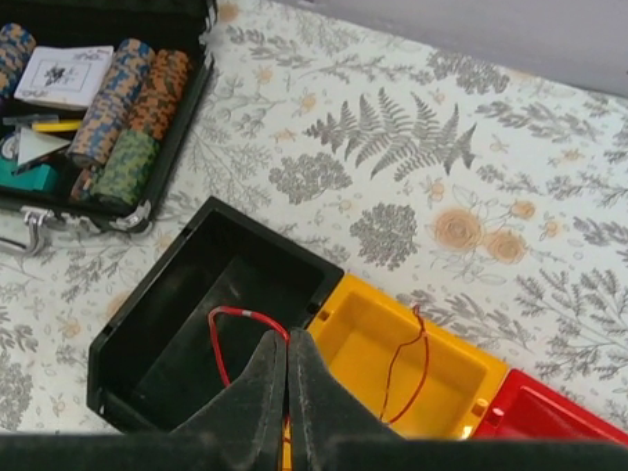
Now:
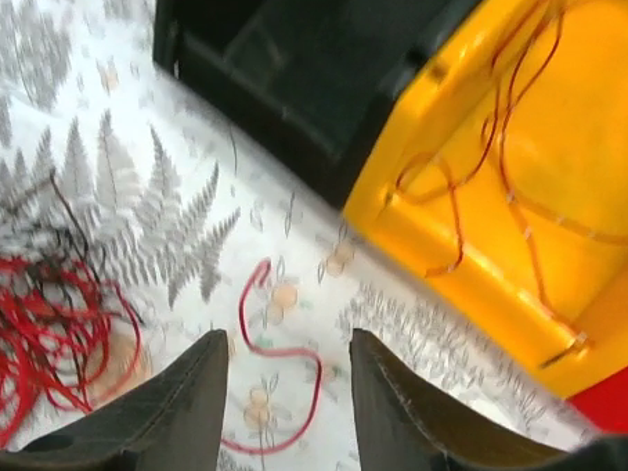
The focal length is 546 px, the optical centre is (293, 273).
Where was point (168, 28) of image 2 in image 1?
[96, 389]
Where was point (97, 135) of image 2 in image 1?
hidden
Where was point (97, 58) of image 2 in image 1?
[50, 392]
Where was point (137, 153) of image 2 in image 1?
hidden
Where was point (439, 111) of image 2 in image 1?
hidden
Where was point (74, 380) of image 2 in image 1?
out of view
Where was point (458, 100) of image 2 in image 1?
hidden
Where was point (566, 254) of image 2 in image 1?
out of view
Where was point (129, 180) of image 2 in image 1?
out of view
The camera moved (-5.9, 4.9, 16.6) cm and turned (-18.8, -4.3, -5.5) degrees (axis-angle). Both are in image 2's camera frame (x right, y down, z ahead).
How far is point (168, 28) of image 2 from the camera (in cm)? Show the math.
In image 1: (96, 389)
Lens distortion: small
With the camera's turn undone = (96, 389) rotated by (18.8, 4.3, 5.5) degrees = (142, 191)
Disparity in y = 191 − 28 = 163 px
Pixels from centre = 191 − 273 = -82 px
Depth = (focal length × move down − pixels from centre × move ahead) ÷ disparity = (546 × 4.9 − (-82) × 16.6) ÷ 163 = (2675.4 − (-1361.2)) ÷ 163 = 4036.6 ÷ 163 = 24.8 cm
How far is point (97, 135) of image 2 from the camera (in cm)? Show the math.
In image 1: hidden, so can't triangulate
Estimated depth ≈ 29.9 cm
